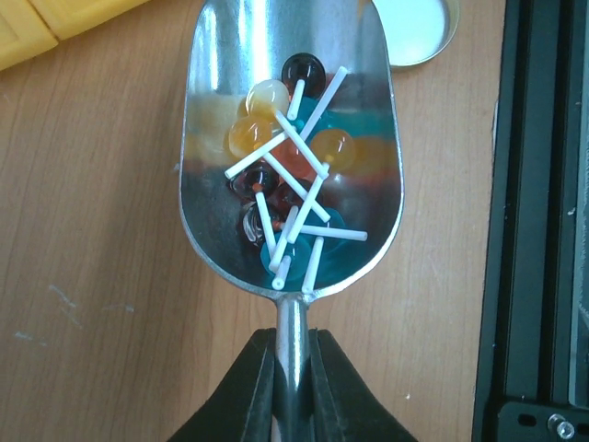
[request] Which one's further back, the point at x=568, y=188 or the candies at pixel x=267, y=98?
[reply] point at x=568, y=188
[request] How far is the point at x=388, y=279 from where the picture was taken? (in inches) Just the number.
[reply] 9
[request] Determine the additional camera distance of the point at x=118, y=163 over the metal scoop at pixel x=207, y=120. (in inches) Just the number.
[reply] 3
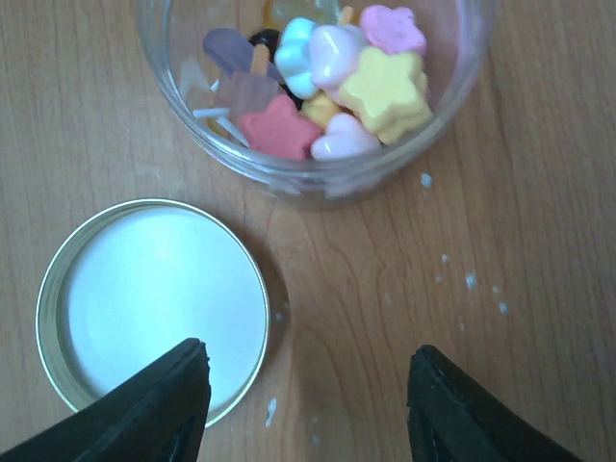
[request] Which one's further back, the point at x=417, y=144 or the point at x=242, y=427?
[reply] point at x=242, y=427
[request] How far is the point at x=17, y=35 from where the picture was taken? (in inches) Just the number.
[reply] 6
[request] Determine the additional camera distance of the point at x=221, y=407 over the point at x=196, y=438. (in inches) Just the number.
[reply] 2
